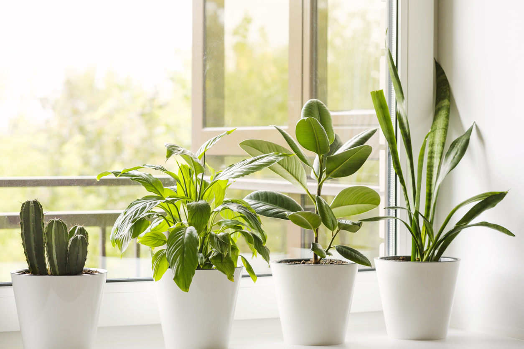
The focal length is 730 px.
Input: In three-dimensional space, how far apart are the snake plant leaf at pixel x=436, y=136 and the white ceramic pot at pixel x=314, y=301? Give it in centimeters. A rough figure will do. Number only.
Output: 34
Input: What is the longest measurement of the potted plant at pixel x=426, y=263? Give it in centimeters. A rough figure will do. Number only.
Output: 41
Input: Does the sansevieria plant at pixel x=435, y=173 have a width larger than 40 cm?
Output: no
Input: Does the width of the snake plant leaf at pixel x=436, y=136 exceed 3.9 cm?
Output: no
Input: Next: overall length of the white plant pot rim at pixel x=92, y=269. Give it in centimeters. A rough figure will do. Number only.
Output: 13
Input: Let's figure out how wide the potted plant at pixel x=426, y=263 is. Give it in centimeters. A rough figure will do. Number only.
Output: 22
